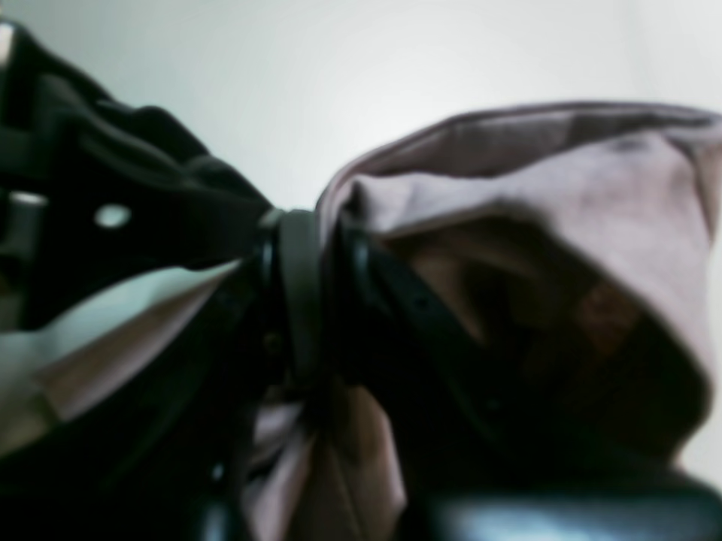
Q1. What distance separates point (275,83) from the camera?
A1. 0.214 meters

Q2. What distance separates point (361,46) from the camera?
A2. 0.229 meters

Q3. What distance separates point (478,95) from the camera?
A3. 0.232 meters

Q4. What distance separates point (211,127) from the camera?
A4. 0.201 meters

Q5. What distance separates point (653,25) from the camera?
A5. 0.266 meters

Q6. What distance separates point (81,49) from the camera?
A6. 0.201 meters

